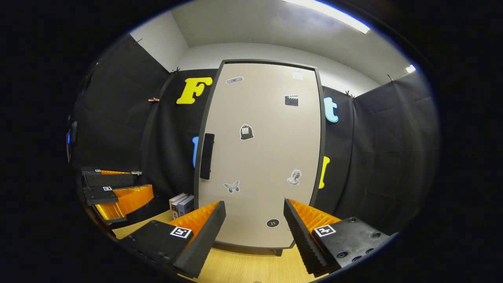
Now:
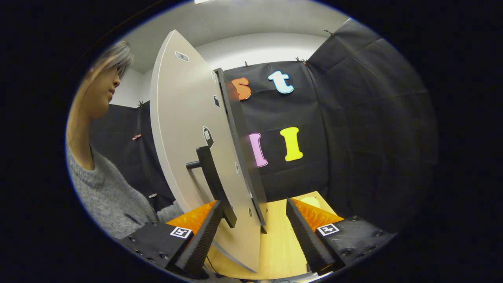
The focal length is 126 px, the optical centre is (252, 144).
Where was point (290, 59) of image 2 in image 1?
[340, 90]
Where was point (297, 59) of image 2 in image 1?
[347, 92]
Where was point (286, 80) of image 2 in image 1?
[334, 109]
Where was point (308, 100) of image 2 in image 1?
[345, 136]
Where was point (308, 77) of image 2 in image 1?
[351, 113]
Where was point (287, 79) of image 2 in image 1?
[335, 108]
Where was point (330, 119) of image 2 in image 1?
[358, 159]
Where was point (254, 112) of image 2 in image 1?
hidden
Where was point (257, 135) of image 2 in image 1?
hidden
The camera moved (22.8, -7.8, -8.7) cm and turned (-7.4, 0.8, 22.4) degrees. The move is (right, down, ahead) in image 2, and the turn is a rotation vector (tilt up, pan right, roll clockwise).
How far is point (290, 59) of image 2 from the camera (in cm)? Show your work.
Match in image 1: (340, 90)
Lens distortion: too large to triangulate
Depth ≈ 99.5 cm
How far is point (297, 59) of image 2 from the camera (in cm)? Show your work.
Match in image 1: (347, 92)
Lens distortion: too large to triangulate
Depth ≈ 98.0 cm
